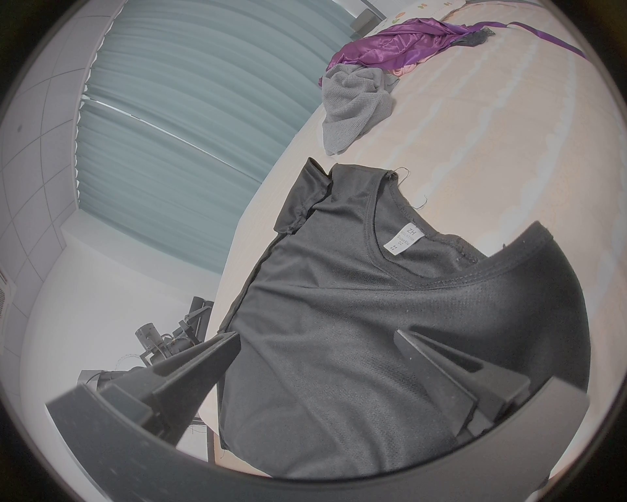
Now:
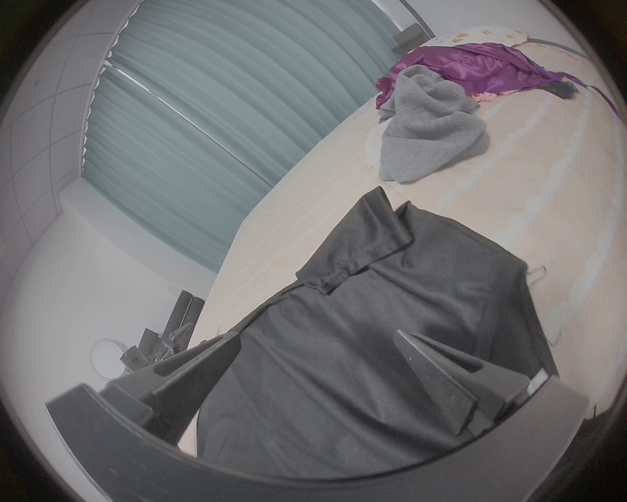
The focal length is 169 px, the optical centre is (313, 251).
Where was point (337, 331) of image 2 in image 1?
[298, 251]
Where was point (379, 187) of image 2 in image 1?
[310, 158]
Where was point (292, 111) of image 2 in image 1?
[267, 111]
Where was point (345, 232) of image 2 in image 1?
[296, 190]
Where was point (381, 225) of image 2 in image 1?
[315, 180]
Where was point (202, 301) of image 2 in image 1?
[212, 303]
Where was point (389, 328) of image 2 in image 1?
[322, 235]
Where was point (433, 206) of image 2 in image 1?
[351, 161]
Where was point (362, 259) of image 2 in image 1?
[308, 204]
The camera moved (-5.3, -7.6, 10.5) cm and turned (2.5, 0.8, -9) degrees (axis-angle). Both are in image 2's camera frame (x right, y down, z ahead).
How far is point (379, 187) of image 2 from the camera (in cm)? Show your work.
Match in image 1: (310, 158)
Lens distortion: too large to triangulate
Estimated depth ≈ 15.9 cm
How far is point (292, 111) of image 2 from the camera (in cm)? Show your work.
Match in image 1: (267, 111)
Lens distortion: too large to triangulate
Estimated depth ≈ 106.0 cm
